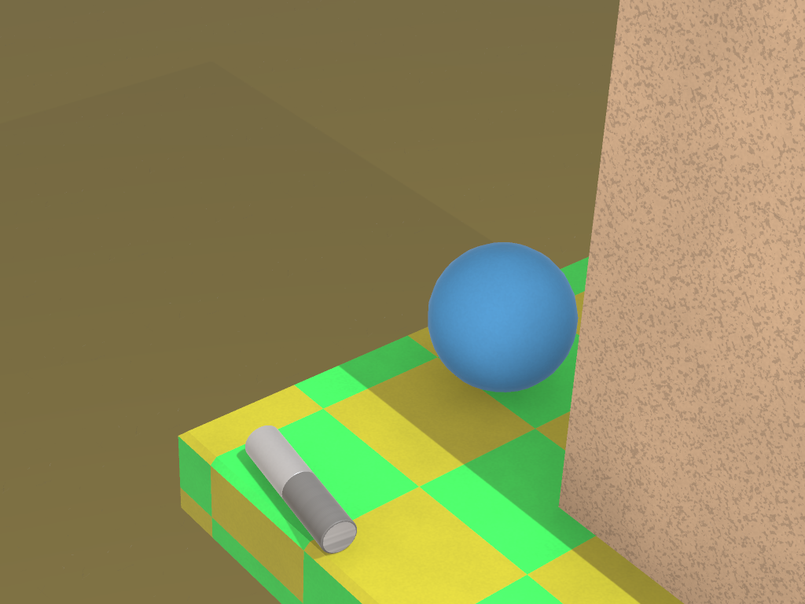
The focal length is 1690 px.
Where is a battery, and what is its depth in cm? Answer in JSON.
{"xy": [301, 489], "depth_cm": 43.3}
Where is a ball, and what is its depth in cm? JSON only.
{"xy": [502, 317], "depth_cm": 46.1}
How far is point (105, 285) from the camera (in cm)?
218.4
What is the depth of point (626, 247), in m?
0.392
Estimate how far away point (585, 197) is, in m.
2.425
